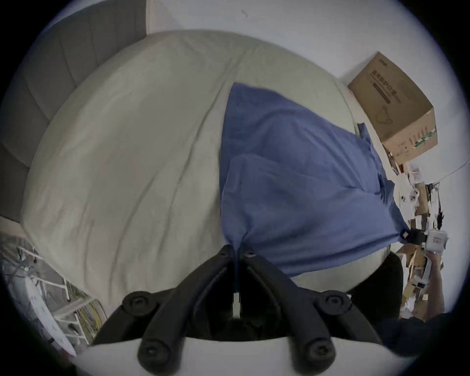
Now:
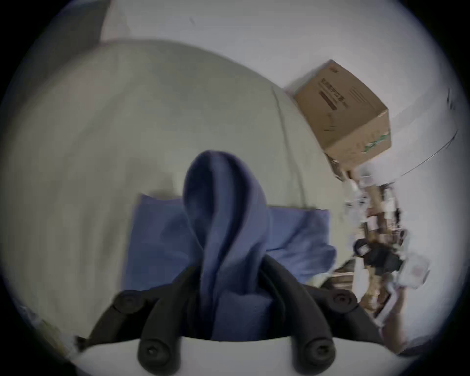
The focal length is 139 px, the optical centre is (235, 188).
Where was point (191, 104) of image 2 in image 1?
[290, 98]
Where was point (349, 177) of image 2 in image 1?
[402, 171]
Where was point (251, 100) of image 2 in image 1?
[325, 95]
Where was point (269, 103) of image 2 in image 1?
[337, 96]
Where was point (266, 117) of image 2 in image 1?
[340, 111]
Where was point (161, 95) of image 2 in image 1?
[264, 87]
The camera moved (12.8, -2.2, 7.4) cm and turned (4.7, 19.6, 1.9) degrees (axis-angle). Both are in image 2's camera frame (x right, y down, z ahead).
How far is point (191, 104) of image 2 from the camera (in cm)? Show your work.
In image 1: (290, 98)
Lens distortion: too large to triangulate
Depth by eye: about 27.3 cm
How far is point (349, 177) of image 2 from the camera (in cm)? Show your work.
In image 1: (402, 171)
Lens distortion: too large to triangulate
Depth by eye: about 93.4 cm
